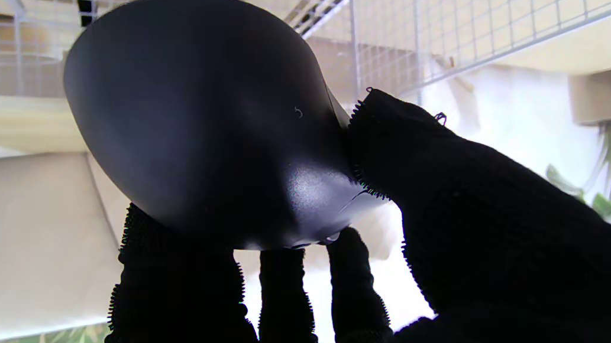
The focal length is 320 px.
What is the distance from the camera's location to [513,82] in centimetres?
72.9

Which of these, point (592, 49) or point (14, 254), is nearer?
point (14, 254)

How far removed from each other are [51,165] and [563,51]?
0.900 metres

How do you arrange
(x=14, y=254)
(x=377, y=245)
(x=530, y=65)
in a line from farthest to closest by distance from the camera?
(x=530, y=65) → (x=377, y=245) → (x=14, y=254)

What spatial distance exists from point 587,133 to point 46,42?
1076 millimetres

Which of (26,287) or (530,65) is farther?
(530,65)

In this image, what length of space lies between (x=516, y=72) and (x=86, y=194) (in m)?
0.862

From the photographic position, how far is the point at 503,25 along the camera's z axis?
1.736 feet

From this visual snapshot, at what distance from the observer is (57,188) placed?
39.1 centimetres

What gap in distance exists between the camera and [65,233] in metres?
0.388

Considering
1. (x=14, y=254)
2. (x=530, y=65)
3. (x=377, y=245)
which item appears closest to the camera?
(x=14, y=254)

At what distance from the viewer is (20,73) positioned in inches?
15.20

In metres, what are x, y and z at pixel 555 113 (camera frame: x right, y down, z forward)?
(0.591, -0.136, 0.756)

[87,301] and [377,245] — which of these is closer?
[87,301]

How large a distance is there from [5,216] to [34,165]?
6.5cm

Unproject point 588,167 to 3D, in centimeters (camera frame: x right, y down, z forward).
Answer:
(69.0, -1.0, 77.3)

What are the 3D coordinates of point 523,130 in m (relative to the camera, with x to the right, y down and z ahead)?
(0.491, -0.092, 0.723)

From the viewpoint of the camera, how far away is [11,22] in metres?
0.388

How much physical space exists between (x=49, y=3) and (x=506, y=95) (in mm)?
818

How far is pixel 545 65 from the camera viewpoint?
0.737m

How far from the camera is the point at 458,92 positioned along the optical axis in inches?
26.53

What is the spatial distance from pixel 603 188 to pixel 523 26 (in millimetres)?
535

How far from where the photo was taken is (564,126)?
0.760m
